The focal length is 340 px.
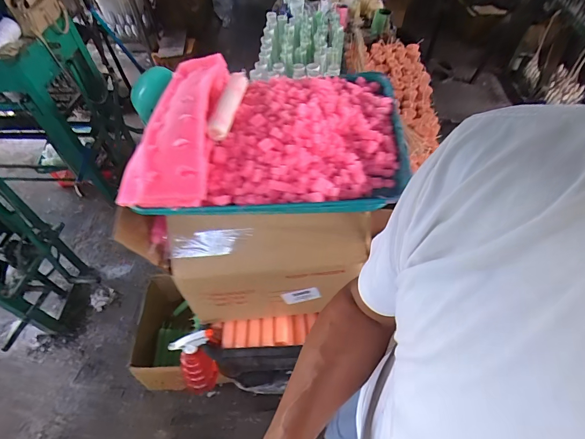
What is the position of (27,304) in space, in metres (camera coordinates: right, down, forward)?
(-1.129, 0.360, 1.432)

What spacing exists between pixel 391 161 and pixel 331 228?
0.486 ft

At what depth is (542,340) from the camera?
0.175 metres

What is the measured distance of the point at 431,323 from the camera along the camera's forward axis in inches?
9.20

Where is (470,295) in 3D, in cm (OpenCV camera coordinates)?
(11.1, 4.8, 21.1)

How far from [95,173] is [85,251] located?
0.490 m

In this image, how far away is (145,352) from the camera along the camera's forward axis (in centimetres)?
127.3

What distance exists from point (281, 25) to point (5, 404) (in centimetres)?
202.4

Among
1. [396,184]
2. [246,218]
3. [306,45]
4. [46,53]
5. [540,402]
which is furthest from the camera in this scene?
[46,53]

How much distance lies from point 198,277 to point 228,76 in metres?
0.380

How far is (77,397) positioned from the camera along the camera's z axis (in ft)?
4.684

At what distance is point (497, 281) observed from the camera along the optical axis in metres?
0.197

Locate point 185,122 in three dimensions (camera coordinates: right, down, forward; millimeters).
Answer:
(-168, -153, 528)

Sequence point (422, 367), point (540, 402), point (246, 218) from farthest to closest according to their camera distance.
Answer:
point (246, 218) > point (422, 367) > point (540, 402)

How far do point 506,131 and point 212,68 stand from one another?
1.744ft

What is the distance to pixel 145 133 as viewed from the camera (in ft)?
1.787

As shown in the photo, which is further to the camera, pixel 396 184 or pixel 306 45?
pixel 306 45

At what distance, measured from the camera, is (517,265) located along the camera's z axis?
190 mm

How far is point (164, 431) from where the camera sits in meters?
1.328

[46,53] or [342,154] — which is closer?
[342,154]

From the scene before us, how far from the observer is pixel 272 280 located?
64.2cm

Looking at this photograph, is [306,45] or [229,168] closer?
[229,168]

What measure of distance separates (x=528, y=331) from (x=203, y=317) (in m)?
0.670
